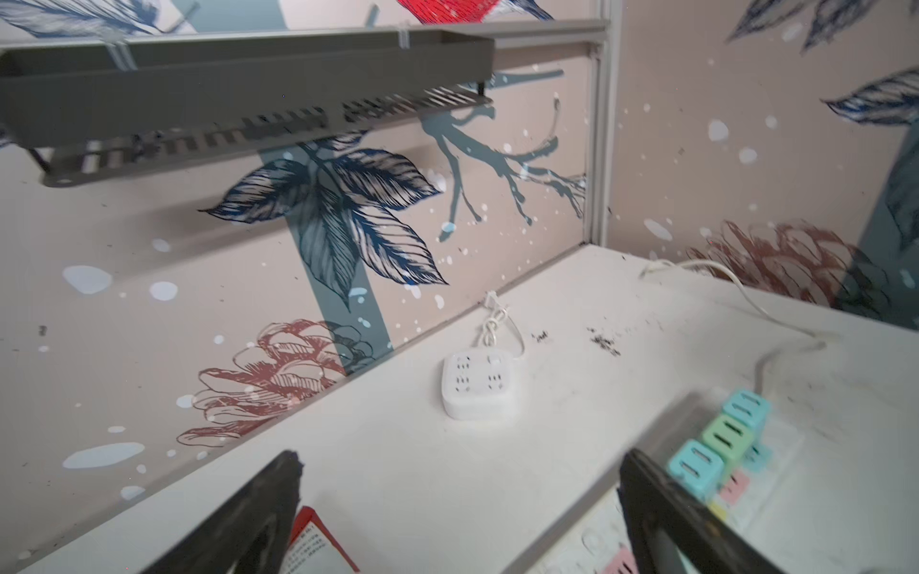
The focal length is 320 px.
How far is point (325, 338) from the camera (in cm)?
51.0
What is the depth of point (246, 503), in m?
0.073
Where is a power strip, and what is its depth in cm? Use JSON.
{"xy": [476, 383], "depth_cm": 41.7}
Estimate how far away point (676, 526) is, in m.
0.070
